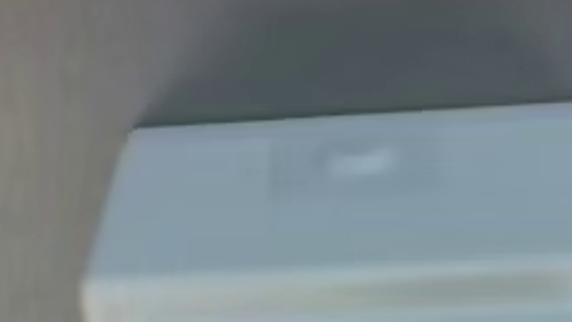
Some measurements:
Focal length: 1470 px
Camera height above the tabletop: 7.5 in.
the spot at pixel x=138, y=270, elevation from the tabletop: 1.7 in.
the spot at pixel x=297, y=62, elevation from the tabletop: 0.0 in.
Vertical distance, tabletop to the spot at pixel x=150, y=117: 0.0 in.
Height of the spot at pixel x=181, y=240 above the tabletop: 1.4 in.
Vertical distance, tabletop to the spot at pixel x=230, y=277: 1.8 in.
